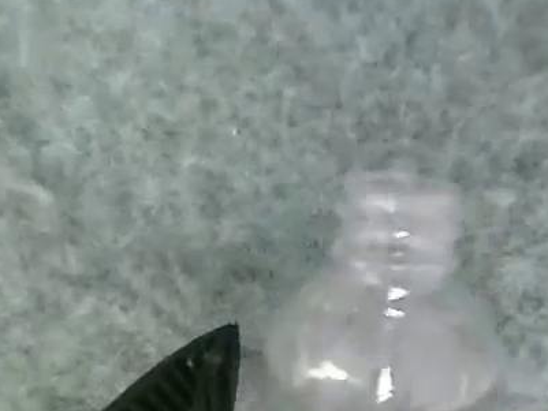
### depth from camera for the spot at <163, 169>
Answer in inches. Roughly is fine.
5 inches from the camera.

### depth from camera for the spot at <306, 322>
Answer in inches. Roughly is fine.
5 inches from the camera.

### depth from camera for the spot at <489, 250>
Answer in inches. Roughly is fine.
5 inches from the camera.

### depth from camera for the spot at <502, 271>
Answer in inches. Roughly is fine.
5 inches from the camera.

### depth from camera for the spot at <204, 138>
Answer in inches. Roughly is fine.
5 inches from the camera.

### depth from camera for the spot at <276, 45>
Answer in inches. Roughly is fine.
4 inches from the camera.

